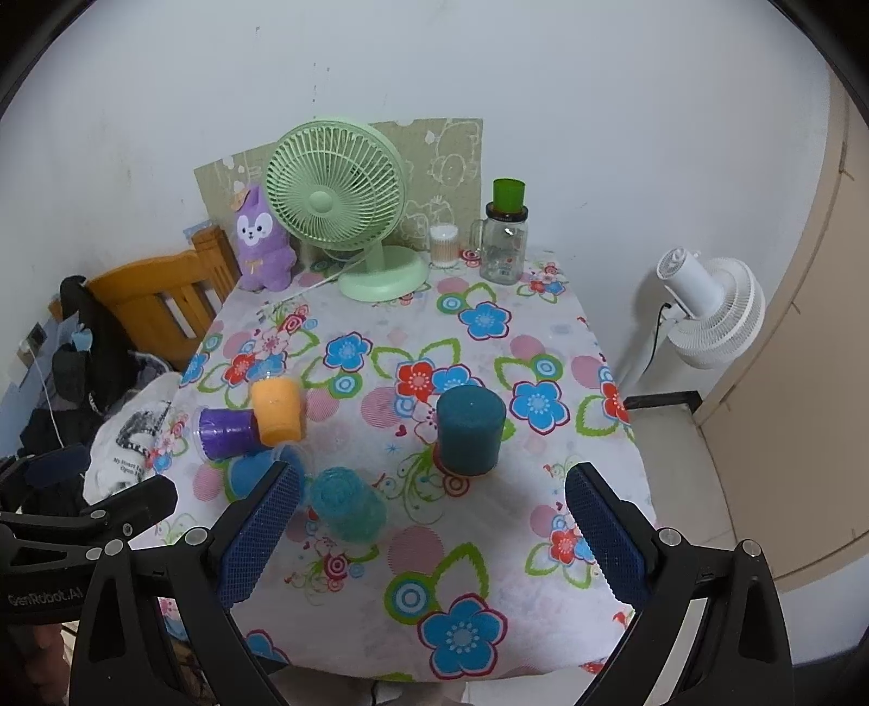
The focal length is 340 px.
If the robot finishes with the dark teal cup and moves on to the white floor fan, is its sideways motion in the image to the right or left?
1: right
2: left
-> 1
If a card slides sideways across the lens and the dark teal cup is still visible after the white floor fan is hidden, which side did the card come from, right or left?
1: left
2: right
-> 2
